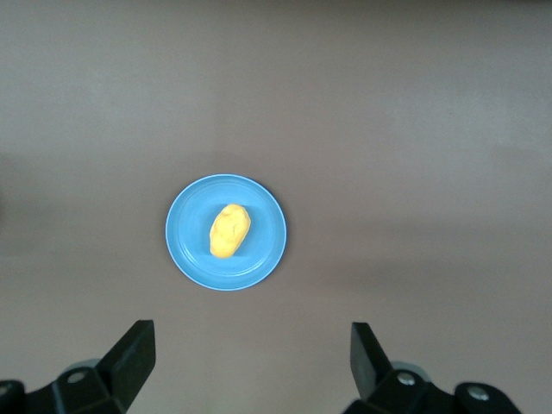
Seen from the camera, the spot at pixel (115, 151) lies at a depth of 0.551m.
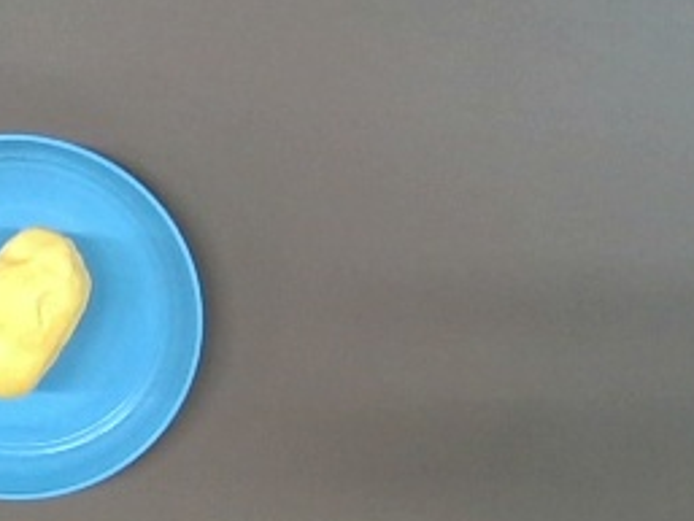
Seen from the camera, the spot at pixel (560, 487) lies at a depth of 0.629m.
